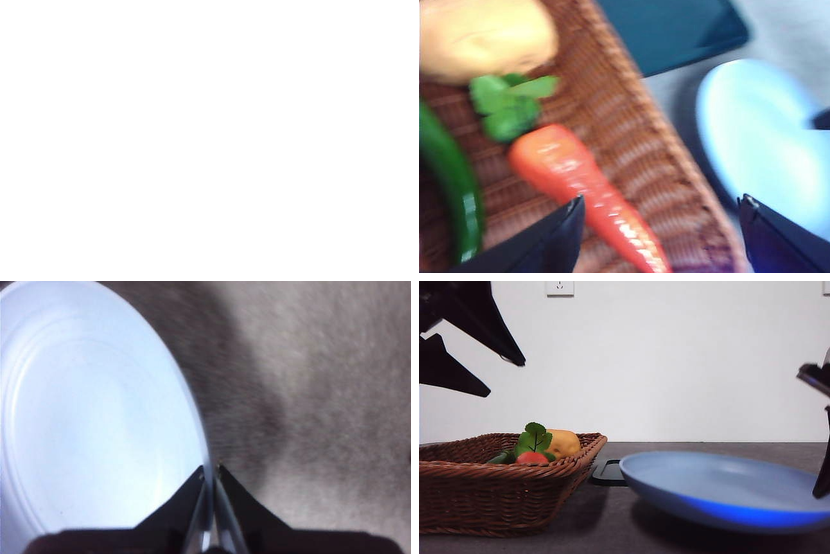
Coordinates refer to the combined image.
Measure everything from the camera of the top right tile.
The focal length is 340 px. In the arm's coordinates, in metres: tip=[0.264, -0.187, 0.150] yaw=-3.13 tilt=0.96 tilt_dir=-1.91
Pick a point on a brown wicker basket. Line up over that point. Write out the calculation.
Brown wicker basket: at (643, 130)
Spot straight below the gripper: (579, 263)
Gap right in the image ~ 0.023 m
Gap up in the image ~ 0.085 m
Image right, in the arm's axes = (cos(yaw), sin(yaw)) = (cos(-3.13), sin(-3.13)) = (-1.000, -0.012)
Image up, in the arm's axes = (-sin(yaw), cos(yaw)) = (0.012, -1.000)
Move = gap right * image right + gap up * image up = 0.023 * (-1.000, -0.012) + 0.085 * (0.012, -1.000) = (-0.022, -0.085) m
Target = tip + move = (0.264, -0.187) + (-0.022, -0.085) = (0.242, -0.272) m
Distance to move = sqrt((-0.022)**2 + (-0.085)**2) = 0.088 m
Lined up before the move (within 0.02 m)? 0.088 >= 0.02, so no
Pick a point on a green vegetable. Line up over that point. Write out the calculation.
Green vegetable: at (449, 181)
Spot straight below the gripper: (579, 263)
Gap right in the image ~ -0.088 m
Gap up in the image ~ 0.033 m
Image right, in the arm's axes = (cos(yaw), sin(yaw)) = (cos(-3.13), sin(-3.13)) = (-1.000, -0.012)
Image up, in the arm's axes = (-sin(yaw), cos(yaw)) = (0.012, -1.000)
Move = gap right * image right + gap up * image up = -0.088 * (-1.000, -0.012) + 0.033 * (0.012, -1.000) = (0.088, -0.032) m
Target = tip + move = (0.264, -0.187) + (0.088, -0.032) = (0.352, -0.219) m
Distance to move = sqrt(0.088**2 + (-0.032)**2) = 0.094 m
Lined up before the move (within 0.02 m)? 0.094 >= 0.02, so no
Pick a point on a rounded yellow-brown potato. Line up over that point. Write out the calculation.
Rounded yellow-brown potato: at (485, 30)
Spot straight below the gripper: (579, 263)
Gap right in the image ~ -0.089 m
Gap up in the image ~ 0.118 m
Image right, in the arm's axes = (cos(yaw), sin(yaw)) = (cos(-3.13), sin(-3.13)) = (-1.000, -0.012)
Image up, in the arm's axes = (-sin(yaw), cos(yaw)) = (0.012, -1.000)
Move = gap right * image right + gap up * image up = -0.089 * (-1.000, -0.012) + 0.118 * (0.012, -1.000) = (0.090, -0.117) m
Target = tip + move = (0.264, -0.187) + (0.090, -0.117) = (0.354, -0.304) m
Distance to move = sqrt(0.090**2 + (-0.117)**2) = 0.148 m
Lined up before the move (within 0.02 m)? 0.148 >= 0.02, so no
